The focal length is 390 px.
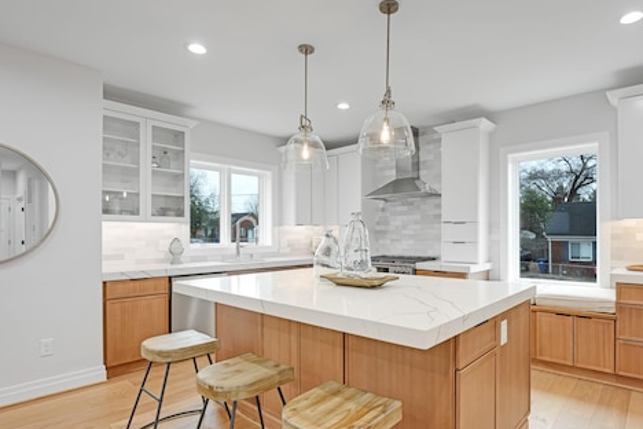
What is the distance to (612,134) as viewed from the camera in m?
3.42

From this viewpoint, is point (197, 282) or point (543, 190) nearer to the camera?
point (197, 282)

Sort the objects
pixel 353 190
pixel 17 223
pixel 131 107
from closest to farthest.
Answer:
pixel 17 223
pixel 131 107
pixel 353 190

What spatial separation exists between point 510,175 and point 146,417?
395cm

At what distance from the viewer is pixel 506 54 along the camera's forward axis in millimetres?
2882

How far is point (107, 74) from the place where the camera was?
11.8 ft

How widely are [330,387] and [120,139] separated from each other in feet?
11.1

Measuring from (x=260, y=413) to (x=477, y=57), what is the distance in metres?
2.87

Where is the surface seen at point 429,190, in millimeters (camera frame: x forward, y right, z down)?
(4509, 1276, -274)

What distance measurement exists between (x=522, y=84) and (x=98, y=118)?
3.65m

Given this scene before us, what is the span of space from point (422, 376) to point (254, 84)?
2.97m

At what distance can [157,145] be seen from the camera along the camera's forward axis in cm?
421

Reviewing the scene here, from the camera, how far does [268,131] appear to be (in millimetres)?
5311

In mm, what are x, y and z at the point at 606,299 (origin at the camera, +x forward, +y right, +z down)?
(2907, 2295, 680)

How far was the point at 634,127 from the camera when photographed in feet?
10.1

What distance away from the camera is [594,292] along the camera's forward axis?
322 cm

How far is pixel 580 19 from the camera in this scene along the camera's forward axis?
7.80 ft

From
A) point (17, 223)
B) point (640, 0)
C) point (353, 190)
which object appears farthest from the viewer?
point (353, 190)

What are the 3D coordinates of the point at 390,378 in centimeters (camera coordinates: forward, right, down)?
(170, 32, 74)

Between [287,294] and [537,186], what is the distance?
3.32 metres

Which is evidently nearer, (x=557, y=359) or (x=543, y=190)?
(x=557, y=359)

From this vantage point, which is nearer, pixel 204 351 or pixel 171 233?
pixel 204 351

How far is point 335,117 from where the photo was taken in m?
4.66
